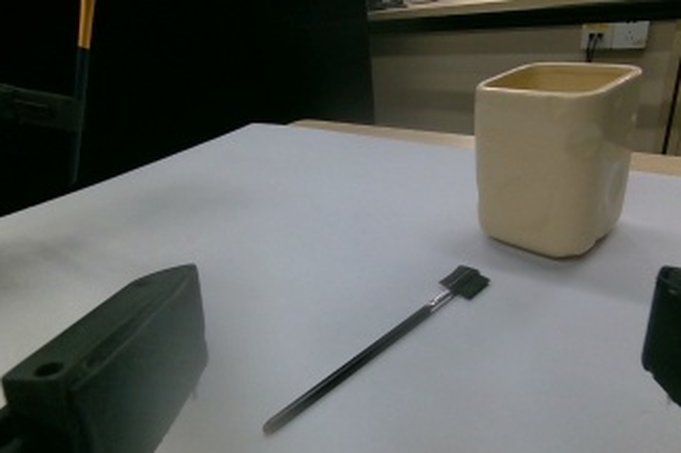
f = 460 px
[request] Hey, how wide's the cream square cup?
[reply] 9.5 centimetres
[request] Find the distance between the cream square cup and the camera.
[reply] 25.0 centimetres
